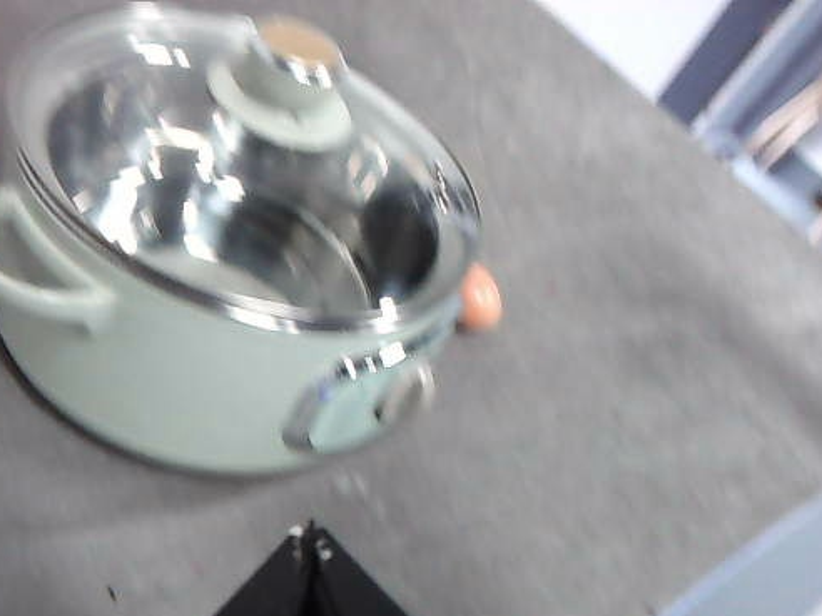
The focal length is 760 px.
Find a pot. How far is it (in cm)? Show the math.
Position in the image: (179, 359)
Endpoints: (10, 163), (452, 325)
Apparent size = √((452 - 10)² + (325 - 163)²) = 471 px
True size ≈ 21.7 cm
Distance = focal length × true size / apparent size = 760 × 21.7 / 471 = 35.0 cm
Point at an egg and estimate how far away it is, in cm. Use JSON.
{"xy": [482, 299], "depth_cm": 56.0}
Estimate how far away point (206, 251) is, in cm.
50.2
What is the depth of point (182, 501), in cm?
40.0
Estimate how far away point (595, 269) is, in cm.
68.6
